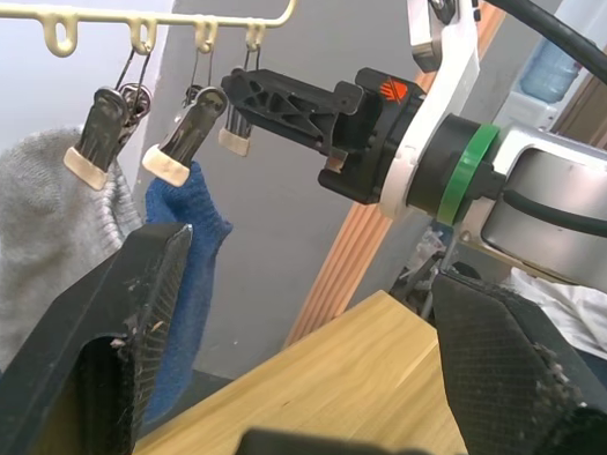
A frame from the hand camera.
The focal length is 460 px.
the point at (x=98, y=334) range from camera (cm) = 6.2
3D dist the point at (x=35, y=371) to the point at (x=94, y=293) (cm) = 1.4
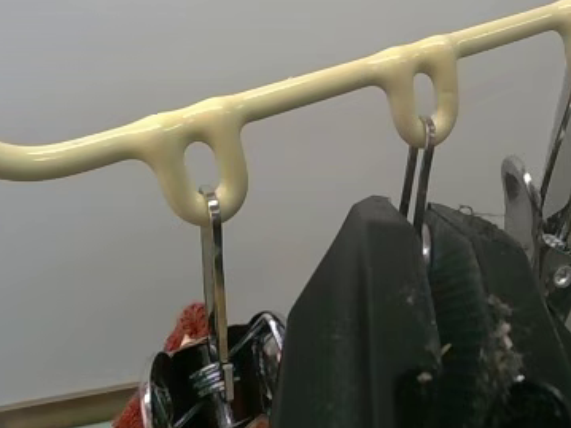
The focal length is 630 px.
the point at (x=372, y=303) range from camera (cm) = 6.9
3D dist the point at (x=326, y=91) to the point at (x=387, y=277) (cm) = 4.9
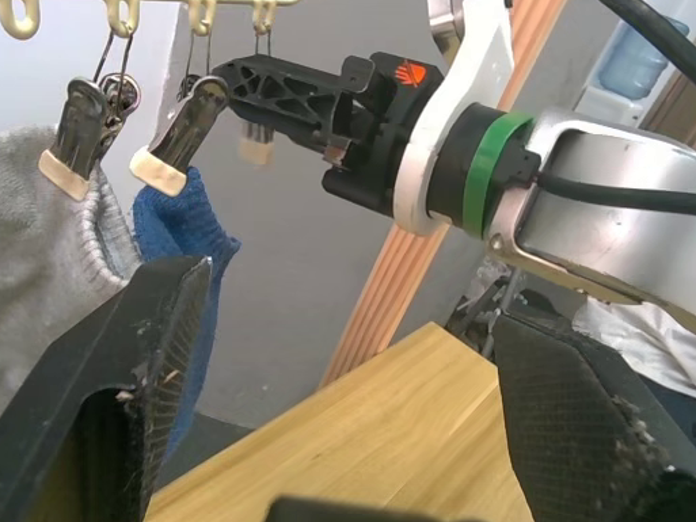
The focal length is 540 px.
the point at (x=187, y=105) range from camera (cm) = 18.3
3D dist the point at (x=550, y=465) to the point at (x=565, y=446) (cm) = 0.5
